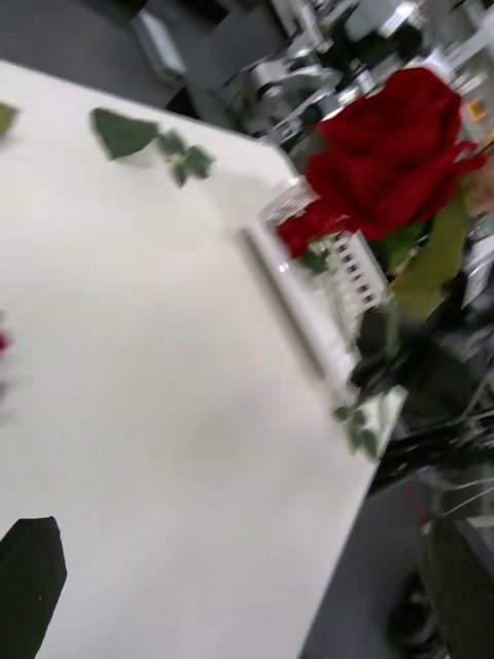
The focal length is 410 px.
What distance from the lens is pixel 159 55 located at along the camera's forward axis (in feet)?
7.623

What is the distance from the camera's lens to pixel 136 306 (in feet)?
1.476

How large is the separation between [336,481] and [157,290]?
1.284 ft

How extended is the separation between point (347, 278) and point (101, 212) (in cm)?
58.1

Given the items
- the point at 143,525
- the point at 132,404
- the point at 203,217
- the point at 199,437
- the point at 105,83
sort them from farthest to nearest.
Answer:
the point at 105,83 → the point at 203,217 → the point at 199,437 → the point at 132,404 → the point at 143,525

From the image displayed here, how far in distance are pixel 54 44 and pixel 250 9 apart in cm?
372.7

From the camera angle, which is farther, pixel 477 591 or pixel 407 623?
pixel 407 623

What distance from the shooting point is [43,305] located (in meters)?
0.363

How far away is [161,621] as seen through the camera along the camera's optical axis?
1.072 feet

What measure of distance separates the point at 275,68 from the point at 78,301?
2.003m

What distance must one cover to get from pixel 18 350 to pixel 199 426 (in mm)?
201

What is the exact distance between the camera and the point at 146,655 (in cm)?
30.8

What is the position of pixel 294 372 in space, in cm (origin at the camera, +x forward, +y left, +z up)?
(65.2, -8.1, -6.8)

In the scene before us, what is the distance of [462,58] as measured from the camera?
415.8 centimetres

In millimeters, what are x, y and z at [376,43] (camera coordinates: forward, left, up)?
(1881, -619, 1350)

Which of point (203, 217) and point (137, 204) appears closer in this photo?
point (137, 204)

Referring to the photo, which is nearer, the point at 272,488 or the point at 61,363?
the point at 61,363

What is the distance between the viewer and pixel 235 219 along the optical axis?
0.710 metres

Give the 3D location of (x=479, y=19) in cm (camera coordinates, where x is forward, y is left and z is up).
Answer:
(403.2, -236.0, 313.7)

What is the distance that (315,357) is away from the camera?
28.71 inches

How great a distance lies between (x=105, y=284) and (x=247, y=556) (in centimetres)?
32.5

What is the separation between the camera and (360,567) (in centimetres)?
204.3

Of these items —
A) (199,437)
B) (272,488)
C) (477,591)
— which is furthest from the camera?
(272,488)
